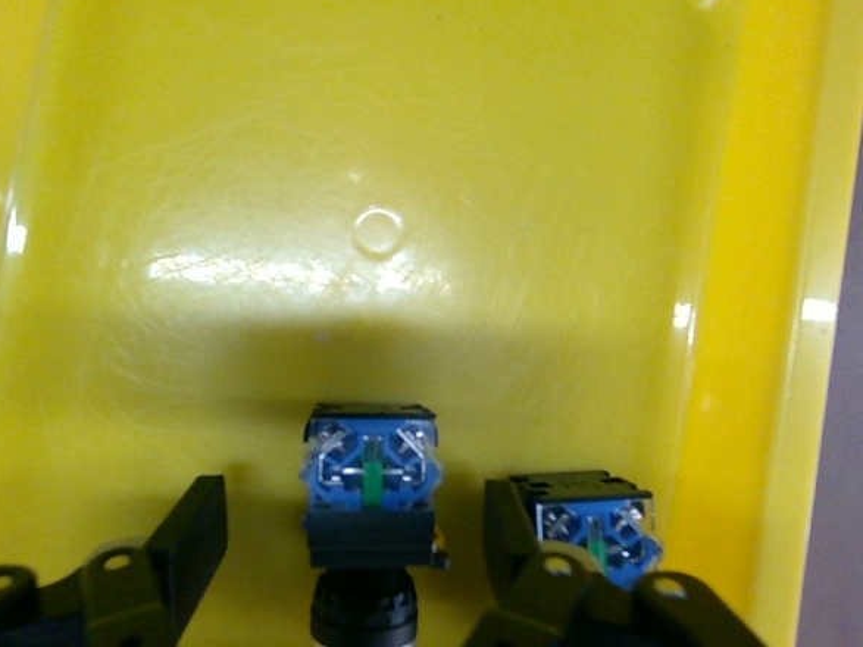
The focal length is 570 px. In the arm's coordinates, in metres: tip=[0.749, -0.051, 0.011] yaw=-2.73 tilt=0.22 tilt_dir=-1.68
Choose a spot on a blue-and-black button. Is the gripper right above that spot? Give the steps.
Blue-and-black button: at (371, 508)
Spot straight below the gripper: (359, 503)
Error right in the picture ≈ 0.003 m
Error up in the picture ≈ 0.004 m
Picture right, in the arm's axes = (cos(yaw), sin(yaw)) = (cos(-2.73), sin(-2.73)) = (-0.916, -0.400)
Picture up, in the arm's axes = (-sin(yaw), cos(yaw)) = (0.400, -0.916)
Move = error right * picture right + error up * picture up = 0.003 * (-0.916, -0.400) + 0.004 * (0.400, -0.916) = (-0.001, -0.005) m
Goal = tip + move = (0.749, -0.051) + (-0.001, -0.005) = (0.748, -0.056) m
Distance to move = sqrt((-0.001)^2 + (-0.005)^2) = 0.005 m
Lined up (within 0.02 m)? 0.005 < 0.02, so yes
